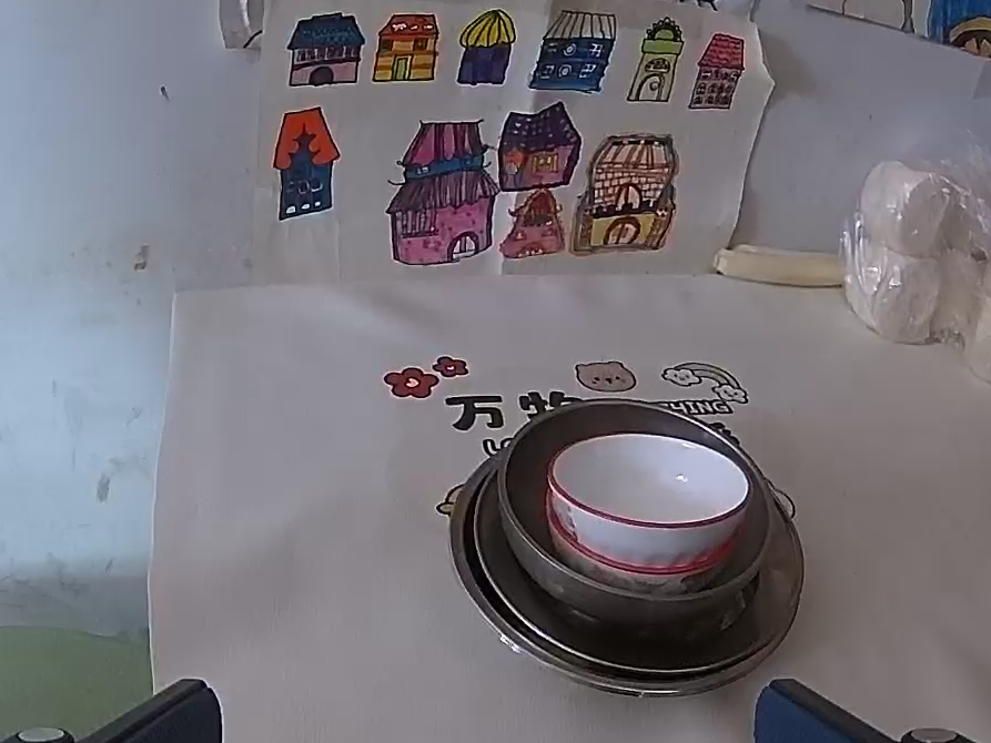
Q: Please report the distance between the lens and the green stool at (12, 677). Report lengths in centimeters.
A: 60.5
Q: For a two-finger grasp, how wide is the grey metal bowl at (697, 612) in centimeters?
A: 12.5
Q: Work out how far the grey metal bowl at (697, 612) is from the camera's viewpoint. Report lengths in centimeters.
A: 33.8
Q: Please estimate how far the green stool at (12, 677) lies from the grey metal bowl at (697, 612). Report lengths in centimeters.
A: 56.7
